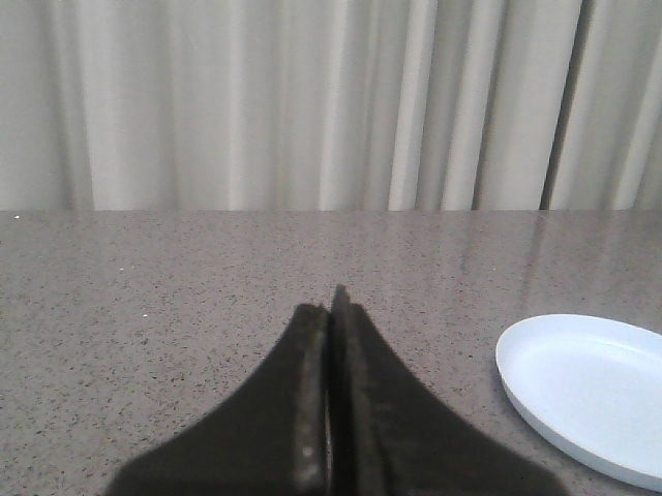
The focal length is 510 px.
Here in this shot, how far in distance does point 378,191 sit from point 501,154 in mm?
201

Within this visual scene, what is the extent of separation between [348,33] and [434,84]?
0.487 feet

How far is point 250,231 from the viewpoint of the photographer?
26.04 inches

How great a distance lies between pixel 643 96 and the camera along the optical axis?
765 mm

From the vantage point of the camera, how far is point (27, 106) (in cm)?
65.7

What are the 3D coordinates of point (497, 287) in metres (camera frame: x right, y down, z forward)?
(0.177, 0.067, 0.546)

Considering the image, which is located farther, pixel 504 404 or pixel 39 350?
pixel 39 350

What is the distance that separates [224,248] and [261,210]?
0.478 ft

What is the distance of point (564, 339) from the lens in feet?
1.470

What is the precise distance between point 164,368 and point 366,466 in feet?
1.183

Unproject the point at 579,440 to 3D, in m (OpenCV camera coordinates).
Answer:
(0.166, 0.144, 0.342)

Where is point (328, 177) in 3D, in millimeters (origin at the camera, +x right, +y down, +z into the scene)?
(-5, -70, 735)

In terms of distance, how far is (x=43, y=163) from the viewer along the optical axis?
688 millimetres

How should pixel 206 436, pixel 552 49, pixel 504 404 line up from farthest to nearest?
1. pixel 552 49
2. pixel 504 404
3. pixel 206 436

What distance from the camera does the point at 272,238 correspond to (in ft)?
2.111

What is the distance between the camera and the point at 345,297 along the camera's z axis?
11.7cm

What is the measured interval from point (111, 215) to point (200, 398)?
0.410m

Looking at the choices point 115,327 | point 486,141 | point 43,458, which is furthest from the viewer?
point 486,141

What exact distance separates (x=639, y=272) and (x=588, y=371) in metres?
0.255

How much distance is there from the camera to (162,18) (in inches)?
25.62

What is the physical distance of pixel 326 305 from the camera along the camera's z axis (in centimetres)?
49.3

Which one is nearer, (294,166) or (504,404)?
(504,404)

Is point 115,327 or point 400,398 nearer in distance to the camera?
point 400,398
